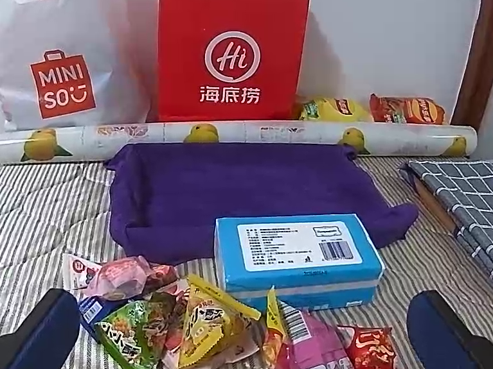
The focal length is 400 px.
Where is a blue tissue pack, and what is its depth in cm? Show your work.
Location: (319, 260)
Edge pixels: (215, 265), (381, 259)
Span in pixels = √((381 - 215)² + (265 - 259)²) = 166 px
Actual span ≈ 16.0 cm
Distance = focal length · actual span / span in pixels = 400 · 16.0 / 166 = 38.6 cm
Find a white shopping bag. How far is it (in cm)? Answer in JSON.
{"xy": [48, 20], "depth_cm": 46.3}
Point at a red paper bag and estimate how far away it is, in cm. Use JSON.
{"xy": [230, 34], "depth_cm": 56.3}
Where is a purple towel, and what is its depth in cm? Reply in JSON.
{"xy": [170, 190], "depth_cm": 52.8}
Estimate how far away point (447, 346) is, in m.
0.081
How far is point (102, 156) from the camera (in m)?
0.566
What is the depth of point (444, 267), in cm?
44.5
